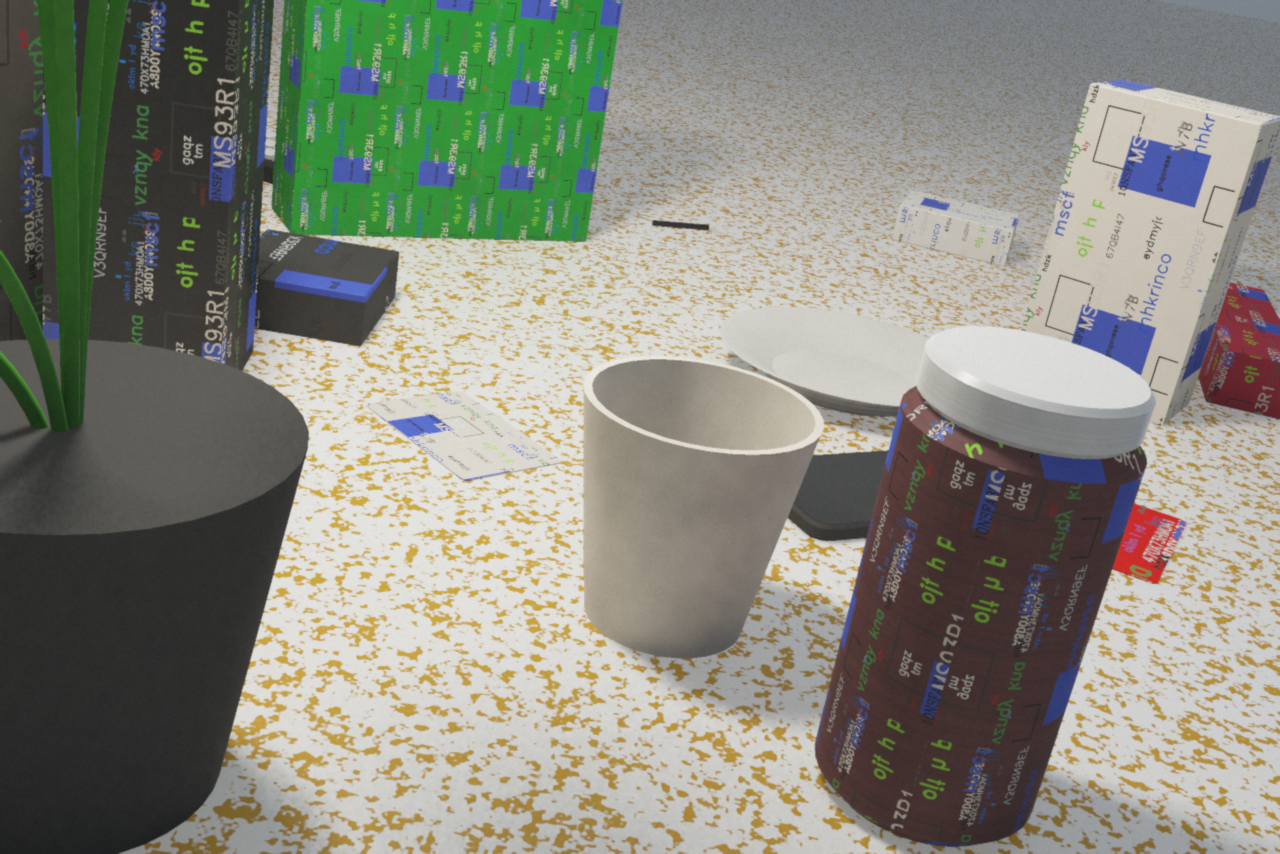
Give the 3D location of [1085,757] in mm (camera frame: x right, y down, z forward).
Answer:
(155, 115, 496)

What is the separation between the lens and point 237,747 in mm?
426

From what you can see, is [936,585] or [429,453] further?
[429,453]

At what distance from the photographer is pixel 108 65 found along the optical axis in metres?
0.338

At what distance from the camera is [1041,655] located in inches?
15.97

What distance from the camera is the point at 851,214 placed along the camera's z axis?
47.27 inches

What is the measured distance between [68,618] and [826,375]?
538mm

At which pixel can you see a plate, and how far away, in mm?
(829, 356), 837 mm

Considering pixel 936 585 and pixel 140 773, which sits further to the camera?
pixel 936 585

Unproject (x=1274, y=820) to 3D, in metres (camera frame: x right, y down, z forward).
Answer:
(0.213, 0.132, 0.479)

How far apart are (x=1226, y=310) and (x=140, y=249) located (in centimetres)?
70.2

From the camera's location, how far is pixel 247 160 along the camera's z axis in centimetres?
62.8

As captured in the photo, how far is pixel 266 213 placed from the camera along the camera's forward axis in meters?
0.931

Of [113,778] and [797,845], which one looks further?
[797,845]

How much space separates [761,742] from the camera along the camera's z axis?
0.472 m

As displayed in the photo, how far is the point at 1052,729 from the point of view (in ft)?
1.400

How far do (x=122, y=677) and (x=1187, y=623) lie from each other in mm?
441

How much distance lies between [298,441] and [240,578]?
0.041 metres
